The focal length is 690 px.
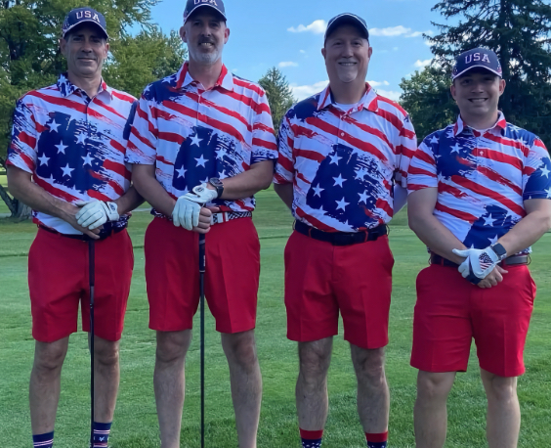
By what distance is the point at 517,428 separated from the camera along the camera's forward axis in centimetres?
295

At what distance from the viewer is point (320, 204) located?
10.3 feet

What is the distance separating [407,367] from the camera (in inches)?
192

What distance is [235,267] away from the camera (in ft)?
10.6

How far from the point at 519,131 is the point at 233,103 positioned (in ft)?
4.21

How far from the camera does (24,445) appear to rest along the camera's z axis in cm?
354

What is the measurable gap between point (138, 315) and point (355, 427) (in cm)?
346

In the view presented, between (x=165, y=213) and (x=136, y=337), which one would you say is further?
(x=136, y=337)

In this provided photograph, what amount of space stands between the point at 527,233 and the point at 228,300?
1348 mm

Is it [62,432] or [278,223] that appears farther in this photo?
[278,223]

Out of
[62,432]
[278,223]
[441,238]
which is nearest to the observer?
[441,238]

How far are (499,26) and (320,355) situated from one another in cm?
4181

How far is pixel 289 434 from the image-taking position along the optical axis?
3.67 metres

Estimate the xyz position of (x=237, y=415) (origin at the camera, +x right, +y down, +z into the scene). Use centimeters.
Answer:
(-18, 92, 329)

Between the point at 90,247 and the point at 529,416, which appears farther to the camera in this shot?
the point at 529,416

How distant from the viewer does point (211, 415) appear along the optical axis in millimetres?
3967

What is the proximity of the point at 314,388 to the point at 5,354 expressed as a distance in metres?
3.05

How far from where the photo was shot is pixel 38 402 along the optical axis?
10.7 ft

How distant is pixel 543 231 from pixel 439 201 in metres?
0.44

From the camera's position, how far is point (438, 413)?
2.96m

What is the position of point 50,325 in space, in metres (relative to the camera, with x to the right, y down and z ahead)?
(-1.06, 0.48, 3.23)

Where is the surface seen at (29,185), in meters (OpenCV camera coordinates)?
(-1.15, -0.18, 3.21)

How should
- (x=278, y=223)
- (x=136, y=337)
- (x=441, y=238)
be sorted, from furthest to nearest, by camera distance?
1. (x=278, y=223)
2. (x=136, y=337)
3. (x=441, y=238)
